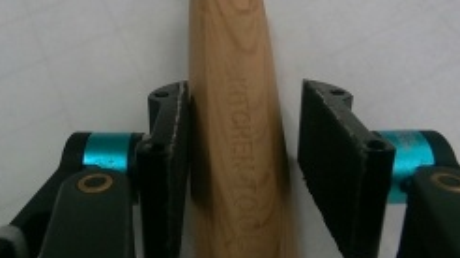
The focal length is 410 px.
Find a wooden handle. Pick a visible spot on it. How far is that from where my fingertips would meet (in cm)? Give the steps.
Where the fingertips would meet: pixel (235, 124), depth ≈ 11.2 cm
Wooden handle: pixel (245, 247), depth ≈ 7.5 cm
Ahead = object depth - fingertip depth = 7.5 - 11.2 = -3.7 cm
Right of the fingertips ≈ -0.1 cm
Down from the fingertips ≈ 2.1 cm
Straight-line distance = √(ahead² + right² + down²) = √((-3.7)² + (-0.1)² + 2.1²) = 4.3 cm
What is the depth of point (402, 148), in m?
0.071
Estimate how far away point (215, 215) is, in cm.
7.8
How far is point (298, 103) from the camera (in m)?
0.118
